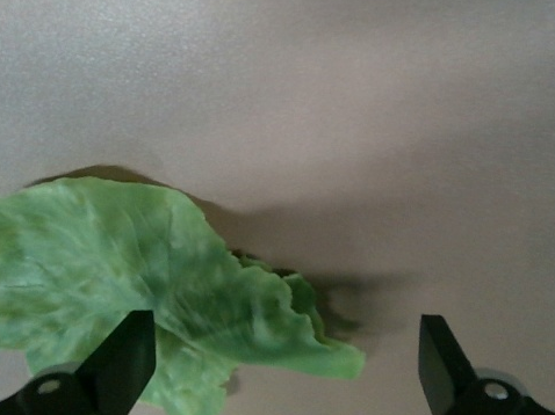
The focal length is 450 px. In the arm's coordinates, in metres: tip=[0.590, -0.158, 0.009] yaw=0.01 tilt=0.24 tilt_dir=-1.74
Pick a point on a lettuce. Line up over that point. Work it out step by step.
Lettuce: pixel (116, 264)
Going straight down, the gripper lands at: (287, 336)
Offset right in the picture ≈ -0.062 m
Offset up in the picture ≈ 0.028 m
Picture right, in the arm's axes = (cos(yaw), sin(yaw)) = (cos(0.01), sin(0.01)) = (1.000, 0.010)
Picture up, in the arm's axes = (-sin(yaw), cos(yaw)) = (-0.010, 1.000)
Move = offset right × picture right + offset up × picture up = -0.062 × (1.000, 0.010) + 0.028 × (-0.010, 1.000) = (-0.062, 0.027) m
Goal = tip + move = (0.590, -0.158) + (-0.062, 0.027) = (0.528, -0.131) m
Length of the move = √((-0.062)² + 0.027²) = 0.068 m
Already lined up (within 0.02 m)? 0.068 ≥ 0.02, so no
